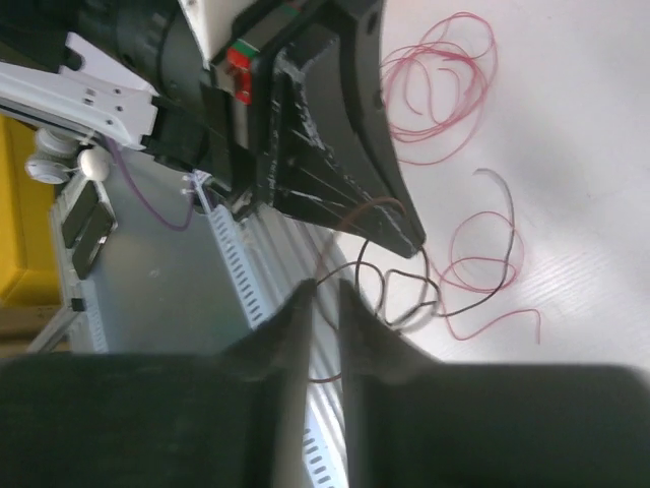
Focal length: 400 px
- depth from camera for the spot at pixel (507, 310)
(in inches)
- approx. 14.2 in
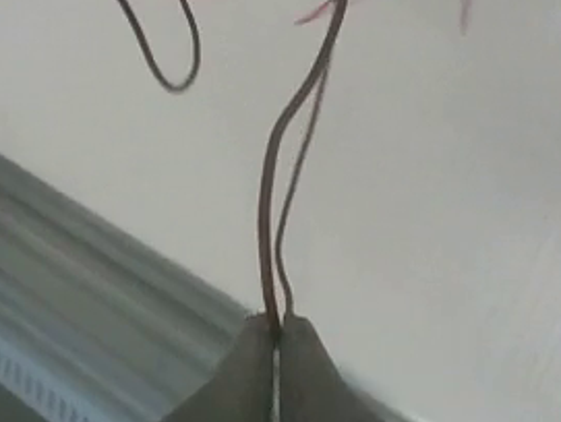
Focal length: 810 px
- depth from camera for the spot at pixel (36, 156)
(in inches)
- approx. 20.7 in
